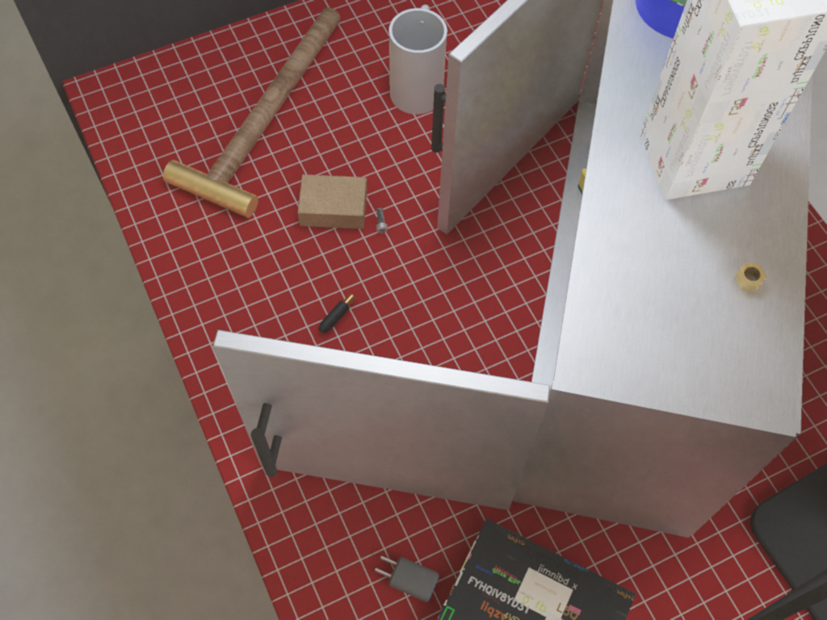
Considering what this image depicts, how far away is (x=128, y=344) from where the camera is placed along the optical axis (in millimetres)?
1880

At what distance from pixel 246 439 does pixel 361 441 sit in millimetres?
189

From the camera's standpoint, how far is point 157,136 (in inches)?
46.61

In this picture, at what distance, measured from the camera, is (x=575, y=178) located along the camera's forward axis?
1156 mm

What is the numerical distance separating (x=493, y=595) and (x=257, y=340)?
1.190 feet

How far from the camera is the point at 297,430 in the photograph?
0.877m

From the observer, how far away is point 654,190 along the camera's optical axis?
0.805 m

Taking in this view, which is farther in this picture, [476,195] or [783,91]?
[476,195]

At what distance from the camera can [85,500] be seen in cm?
174.2

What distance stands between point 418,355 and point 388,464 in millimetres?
172

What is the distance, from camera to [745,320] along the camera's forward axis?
0.752 meters

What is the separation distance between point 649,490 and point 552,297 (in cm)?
27.8

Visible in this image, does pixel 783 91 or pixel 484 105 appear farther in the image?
pixel 484 105

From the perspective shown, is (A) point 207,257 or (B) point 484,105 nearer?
(B) point 484,105

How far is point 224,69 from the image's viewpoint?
123.1 cm

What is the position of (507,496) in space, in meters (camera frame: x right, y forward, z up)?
(0.090, 0.942, -0.178)

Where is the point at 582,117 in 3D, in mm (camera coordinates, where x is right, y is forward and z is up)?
(205, 1196, 233)
